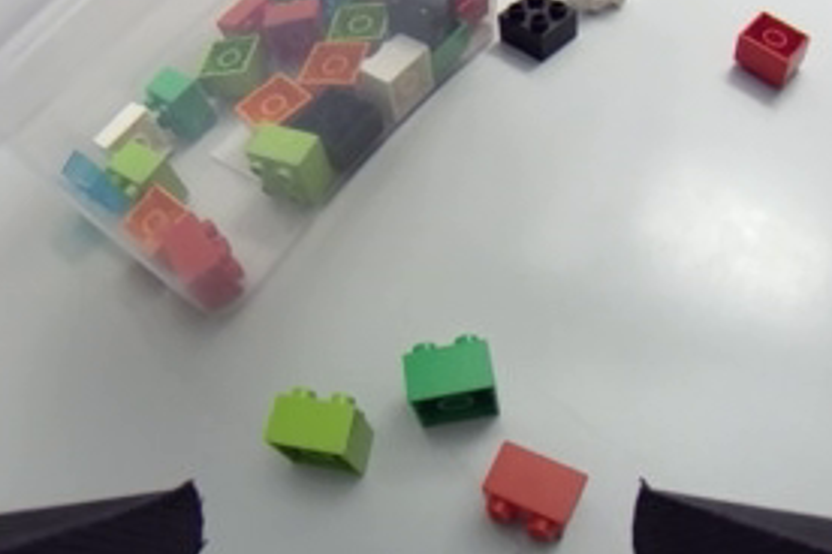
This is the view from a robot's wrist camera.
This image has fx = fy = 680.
If a reach ended at the loose red brick @ <532, 489> instead of the light green brick @ <318, 429>, which way must the arm go to fix it, left or right? left
If the picture were gradually cropped from its right side, which of the light green brick @ <318, 429> or the loose red brick @ <532, 489> would survive longer? the light green brick
